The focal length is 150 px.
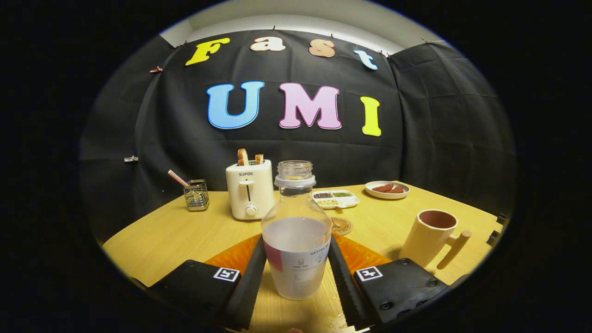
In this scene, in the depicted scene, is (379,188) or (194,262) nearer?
(194,262)

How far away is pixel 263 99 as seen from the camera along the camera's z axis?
0.658m

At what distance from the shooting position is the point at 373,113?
2.755 ft

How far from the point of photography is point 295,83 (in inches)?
26.86

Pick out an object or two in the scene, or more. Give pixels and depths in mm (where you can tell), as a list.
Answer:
- striped stick [178,179]: 346 mm
- stick-like wooden handle [455,249]
- light wooden desk [175,231]

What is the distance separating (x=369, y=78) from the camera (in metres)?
0.808

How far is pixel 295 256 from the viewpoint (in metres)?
0.100

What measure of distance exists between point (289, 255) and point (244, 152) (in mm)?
398

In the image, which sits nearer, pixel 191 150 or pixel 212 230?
pixel 212 230

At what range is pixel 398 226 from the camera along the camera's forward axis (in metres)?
0.305

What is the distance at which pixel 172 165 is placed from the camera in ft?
1.933

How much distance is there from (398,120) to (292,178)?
1184 mm

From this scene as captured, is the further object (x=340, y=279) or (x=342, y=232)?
(x=342, y=232)

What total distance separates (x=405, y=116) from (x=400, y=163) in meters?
0.442

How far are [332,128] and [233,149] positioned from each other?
0.522 m

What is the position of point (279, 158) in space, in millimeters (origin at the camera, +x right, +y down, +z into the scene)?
(-103, -78, 720)

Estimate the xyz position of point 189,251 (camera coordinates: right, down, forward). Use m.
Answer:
(-0.223, 0.183, 0.201)

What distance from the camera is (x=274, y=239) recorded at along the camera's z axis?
105 mm
